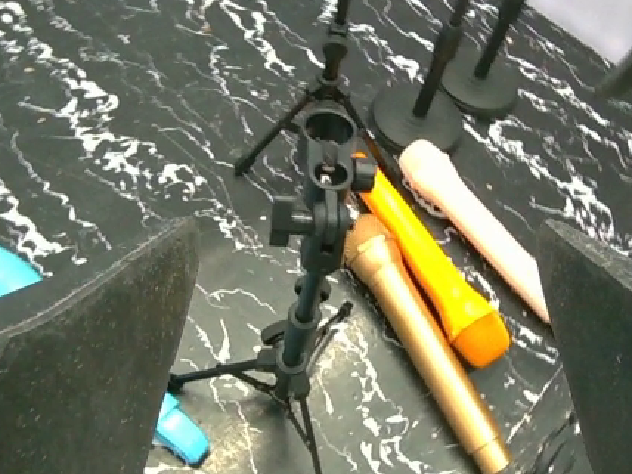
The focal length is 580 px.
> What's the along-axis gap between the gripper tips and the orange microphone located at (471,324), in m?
0.122
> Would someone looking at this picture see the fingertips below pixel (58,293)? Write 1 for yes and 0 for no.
0
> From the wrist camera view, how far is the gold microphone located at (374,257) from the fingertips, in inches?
14.1
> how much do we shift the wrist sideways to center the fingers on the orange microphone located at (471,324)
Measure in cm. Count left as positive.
-8.2
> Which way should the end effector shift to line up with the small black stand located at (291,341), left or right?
left
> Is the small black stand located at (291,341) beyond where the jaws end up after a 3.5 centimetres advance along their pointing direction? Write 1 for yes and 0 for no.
1
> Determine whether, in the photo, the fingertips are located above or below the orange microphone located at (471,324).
above
